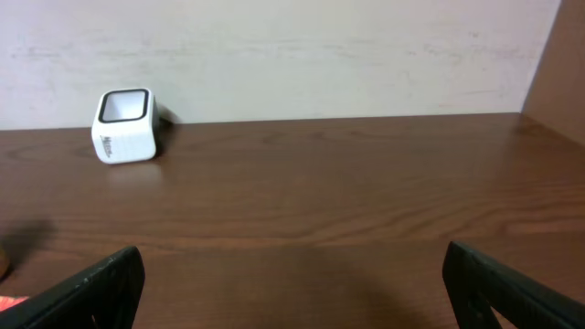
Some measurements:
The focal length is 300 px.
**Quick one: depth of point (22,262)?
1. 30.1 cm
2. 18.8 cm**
1

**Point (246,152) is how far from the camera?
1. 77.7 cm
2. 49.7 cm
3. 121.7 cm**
2

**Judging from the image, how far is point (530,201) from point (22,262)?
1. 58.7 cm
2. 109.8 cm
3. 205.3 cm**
1

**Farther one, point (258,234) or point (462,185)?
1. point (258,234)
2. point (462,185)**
2

